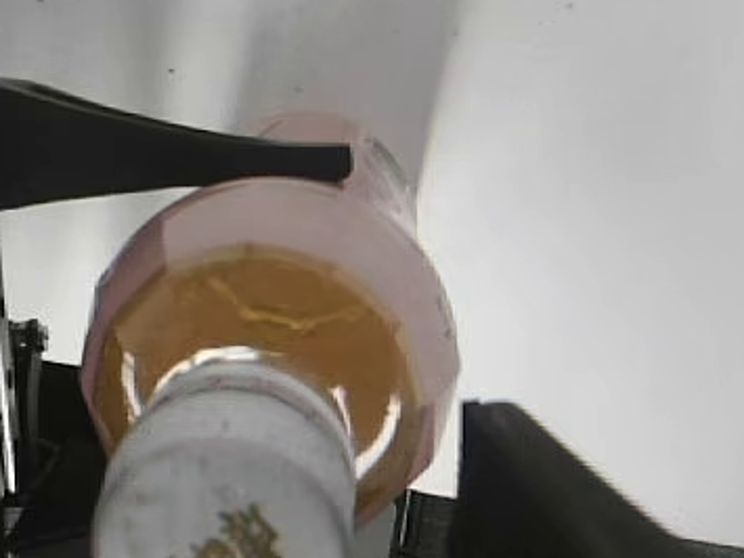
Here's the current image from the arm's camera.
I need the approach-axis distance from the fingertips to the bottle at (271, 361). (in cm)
1.9cm
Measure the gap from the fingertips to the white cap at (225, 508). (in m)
0.008m
